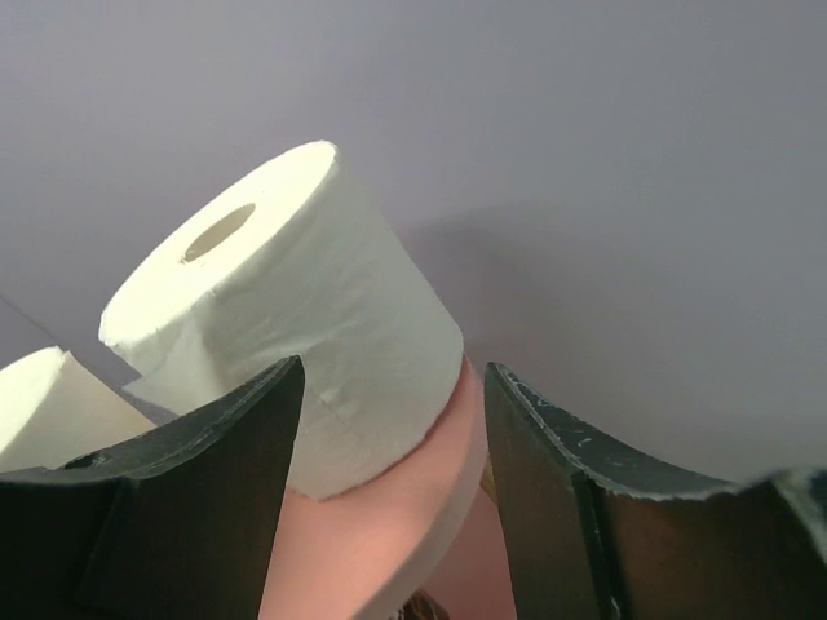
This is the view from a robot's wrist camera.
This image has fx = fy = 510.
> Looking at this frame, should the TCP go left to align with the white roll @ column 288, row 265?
yes
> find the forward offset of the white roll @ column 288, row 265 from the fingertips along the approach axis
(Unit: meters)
0.031
